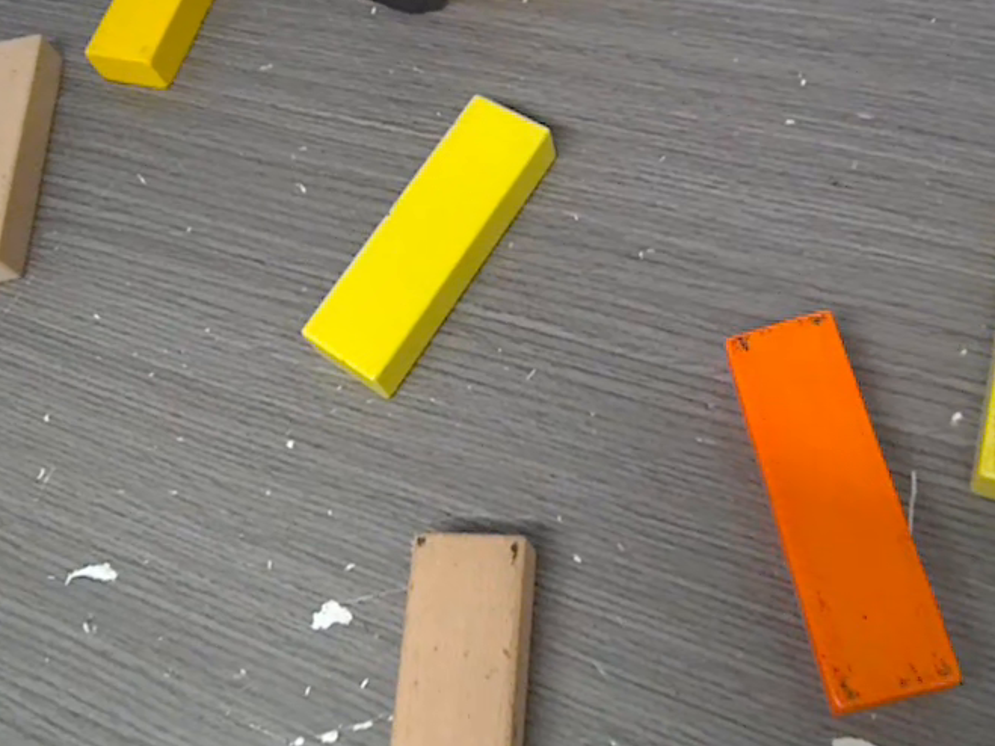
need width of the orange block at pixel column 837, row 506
~2.8 centimeters

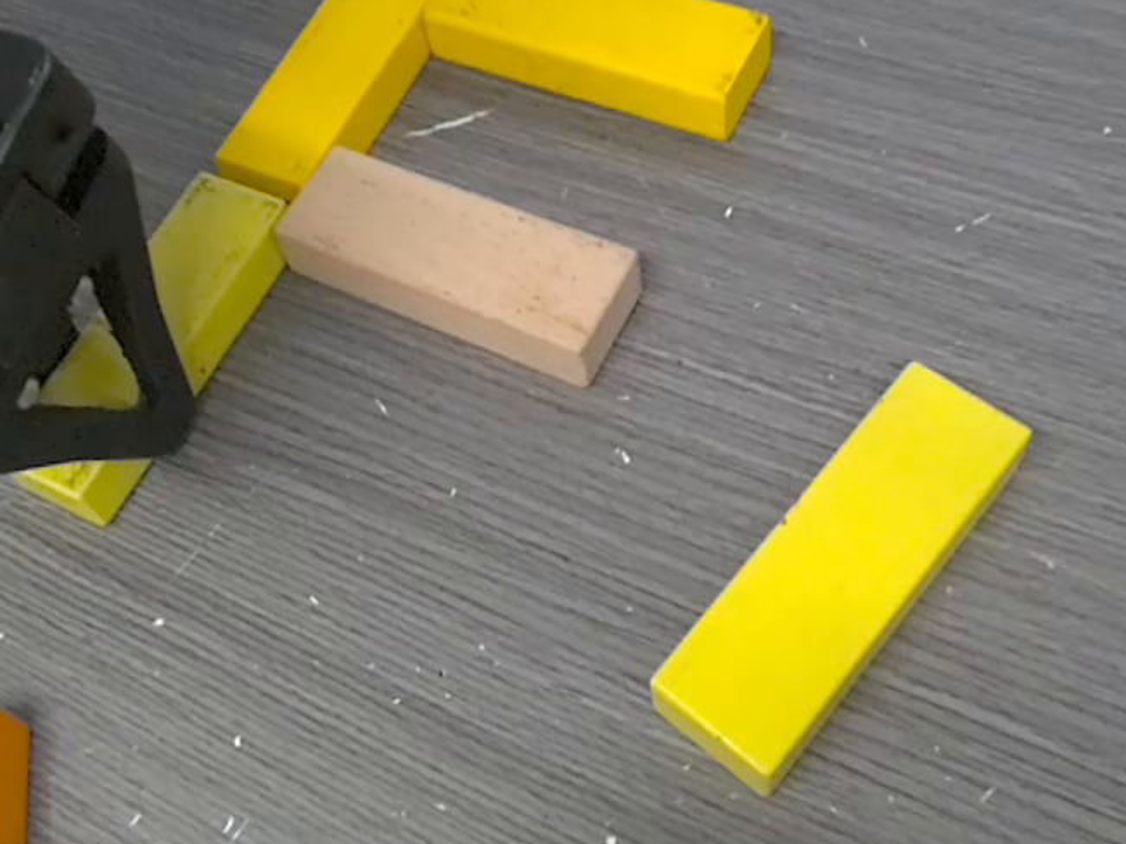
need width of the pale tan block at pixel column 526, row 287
~3.3 centimeters

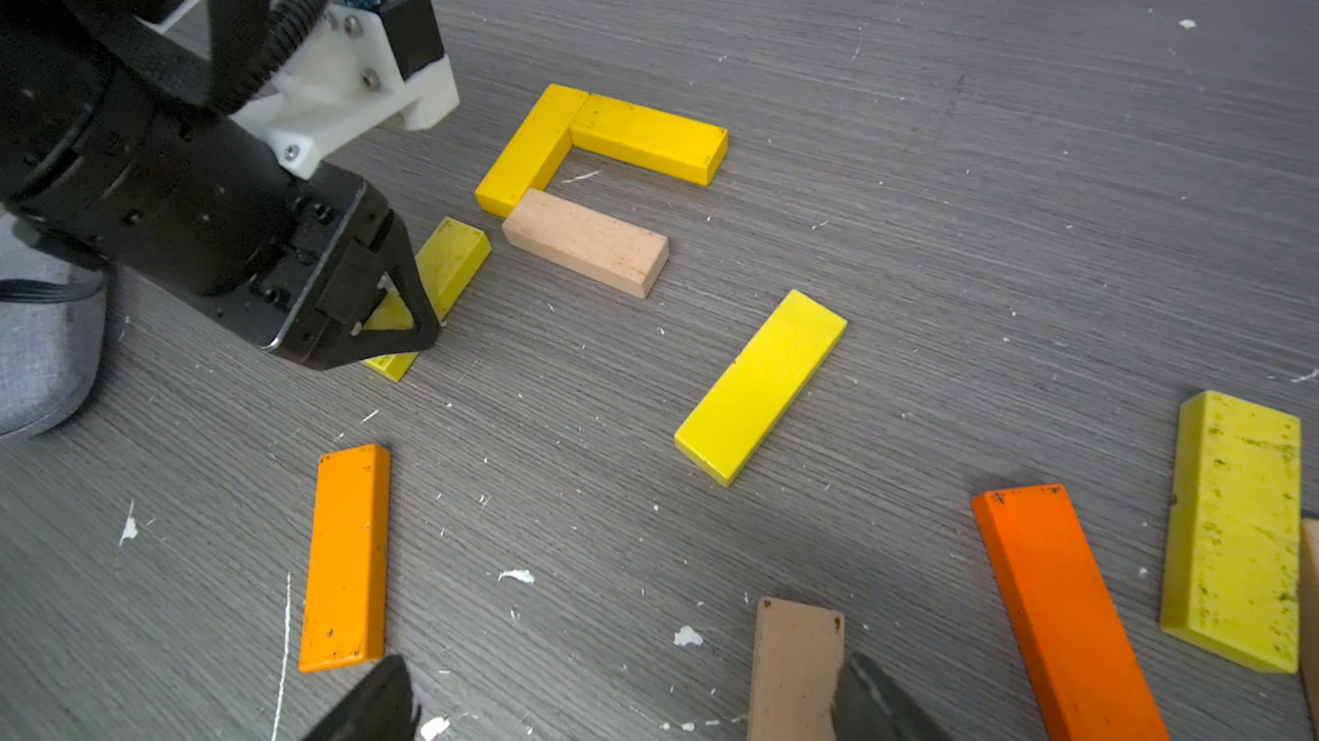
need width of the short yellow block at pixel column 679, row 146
~3.4 centimeters

